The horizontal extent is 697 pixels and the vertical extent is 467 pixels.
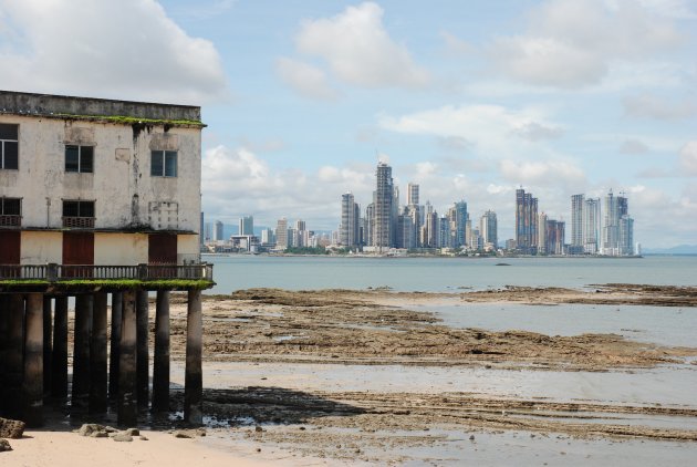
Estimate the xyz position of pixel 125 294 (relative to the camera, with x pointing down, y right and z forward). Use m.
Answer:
(2.33, -8.44, 31.73)

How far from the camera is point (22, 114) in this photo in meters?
31.1

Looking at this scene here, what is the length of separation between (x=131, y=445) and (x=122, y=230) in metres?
8.34

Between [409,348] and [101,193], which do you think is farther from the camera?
[409,348]

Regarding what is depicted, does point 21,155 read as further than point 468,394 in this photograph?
No

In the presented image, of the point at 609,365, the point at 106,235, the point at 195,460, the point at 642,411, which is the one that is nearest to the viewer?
the point at 195,460

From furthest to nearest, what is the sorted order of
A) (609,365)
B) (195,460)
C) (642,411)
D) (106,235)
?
(609,365) → (642,411) → (106,235) → (195,460)

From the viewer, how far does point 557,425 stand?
34062 millimetres

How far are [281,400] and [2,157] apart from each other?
15.8 m

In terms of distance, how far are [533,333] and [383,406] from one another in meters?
33.1

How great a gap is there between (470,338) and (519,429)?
31.0 m

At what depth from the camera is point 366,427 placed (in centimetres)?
3259

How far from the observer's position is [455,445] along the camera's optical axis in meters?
30.5

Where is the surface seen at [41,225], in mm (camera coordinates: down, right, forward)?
(-310, -11484, 31344)

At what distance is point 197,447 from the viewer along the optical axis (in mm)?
28609

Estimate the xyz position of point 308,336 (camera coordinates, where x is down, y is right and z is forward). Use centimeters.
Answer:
(800, -312, 6481)

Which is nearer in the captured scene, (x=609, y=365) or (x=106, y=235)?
(x=106, y=235)

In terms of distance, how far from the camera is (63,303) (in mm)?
39719

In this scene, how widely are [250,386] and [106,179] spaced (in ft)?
45.6

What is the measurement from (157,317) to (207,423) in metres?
4.79

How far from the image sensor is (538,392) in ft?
137

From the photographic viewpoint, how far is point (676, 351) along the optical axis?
60.7 m

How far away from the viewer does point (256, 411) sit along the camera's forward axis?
116ft
